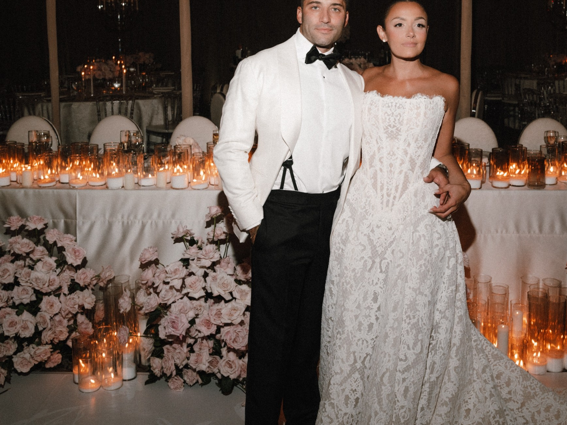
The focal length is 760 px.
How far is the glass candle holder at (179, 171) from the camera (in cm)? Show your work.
Edges: (179, 148), (179, 189)
Actual size: about 22.1 cm
Apparent size = 189 - 148 = 41 px
Distance from the camera = focal length * actual size / apparent size = 760 * 22.1 / 41 = 409.7 cm
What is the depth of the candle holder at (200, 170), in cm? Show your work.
Edges: (198, 152), (199, 189)
Actual size: about 19.8 cm
Apparent size = sqrt((199 - 198)^2 + (189 - 152)^2) = 37 px
Distance from the camera = focal length * actual size / apparent size = 760 * 19.8 / 37 = 406.7 cm
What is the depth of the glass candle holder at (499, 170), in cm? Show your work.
Edges: (499, 147), (499, 188)
Actual size: about 21.7 cm
Apparent size = 188 - 147 = 41 px
Distance from the camera = focal length * actual size / apparent size = 760 * 21.7 / 41 = 402.2 cm
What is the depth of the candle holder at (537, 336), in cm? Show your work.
Edges: (538, 288), (536, 374)
Actual size: about 40.9 cm
Apparent size = sqrt((538 - 536)^2 + (374 - 288)^2) = 86 px
Distance from the camera = focal length * actual size / apparent size = 760 * 40.9 / 86 = 361.4 cm
